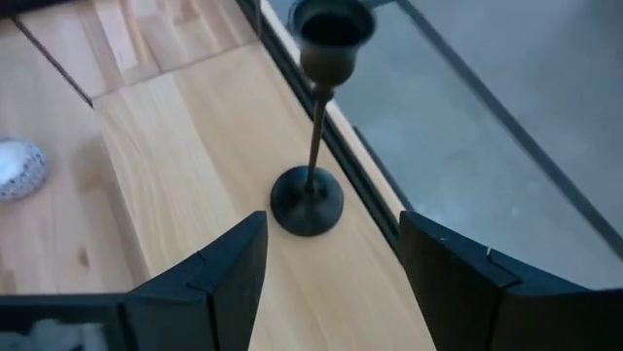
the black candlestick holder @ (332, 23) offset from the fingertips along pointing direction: 0.041 meters
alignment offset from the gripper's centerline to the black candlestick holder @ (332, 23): 0.002 meters left, then 0.068 meters up
